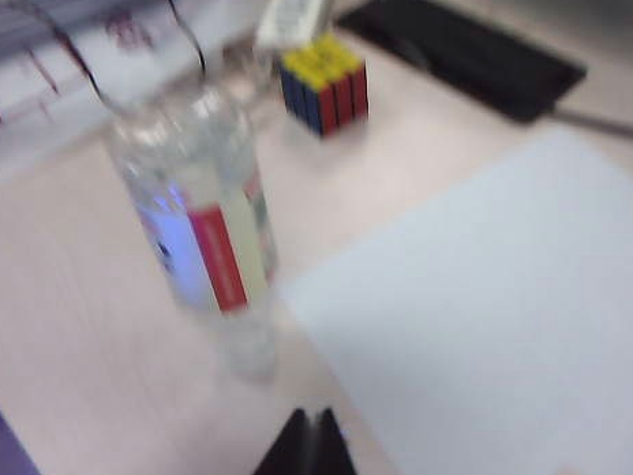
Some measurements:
<question>If this image were shown on a transparent display and viewed from its back, is the bottle seen at column 180, row 148 to the right or left of the white power strip?</question>
<answer>Right.</answer>
<question>After swapping the white power strip with the bottle seen at column 180, row 148, is the bottle seen at column 180, row 148 on the left or right side of the white power strip, as seen by the camera?</question>
<answer>Right.</answer>
<question>Pulled directly away from the camera, would the white power strip lead the way ahead of the bottle seen at column 180, row 148?</question>
<answer>Yes.</answer>
